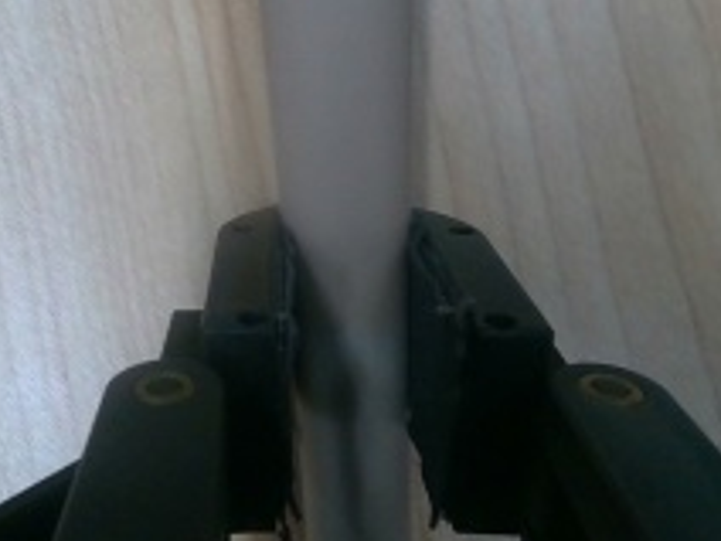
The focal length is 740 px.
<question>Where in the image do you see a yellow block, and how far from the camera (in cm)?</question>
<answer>Not in the image</answer>
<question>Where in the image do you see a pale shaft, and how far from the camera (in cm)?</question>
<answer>[334, 39], 7.9 centimeters</answer>
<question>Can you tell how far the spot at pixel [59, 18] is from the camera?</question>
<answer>About 10.3 centimeters</answer>
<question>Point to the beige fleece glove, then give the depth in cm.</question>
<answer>Can't see any beige fleece glove</answer>
